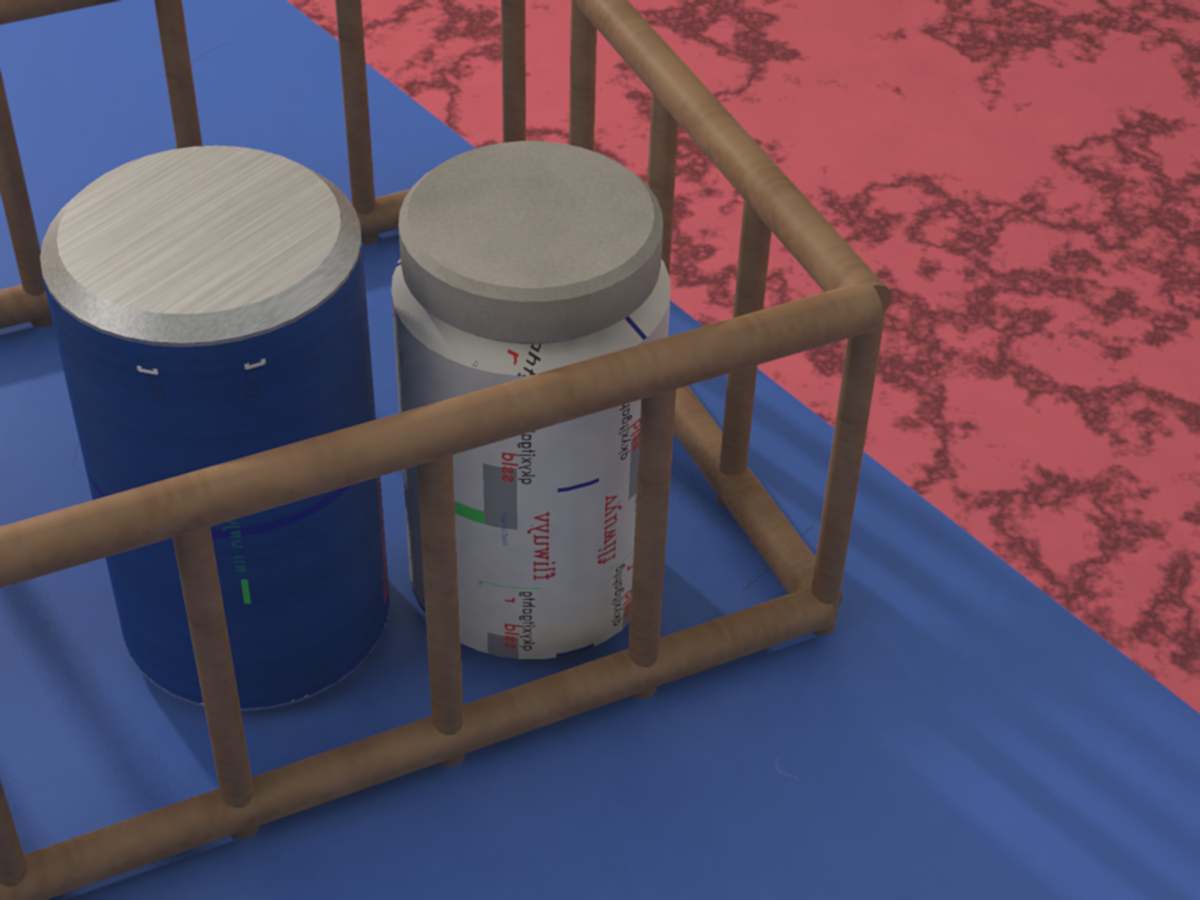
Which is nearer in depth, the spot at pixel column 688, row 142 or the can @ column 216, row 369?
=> the can @ column 216, row 369
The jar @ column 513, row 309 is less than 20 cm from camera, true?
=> no
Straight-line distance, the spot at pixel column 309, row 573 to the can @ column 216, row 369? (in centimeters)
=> 7 cm
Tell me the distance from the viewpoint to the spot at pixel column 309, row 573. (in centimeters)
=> 43 cm
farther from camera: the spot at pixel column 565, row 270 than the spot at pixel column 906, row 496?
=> no
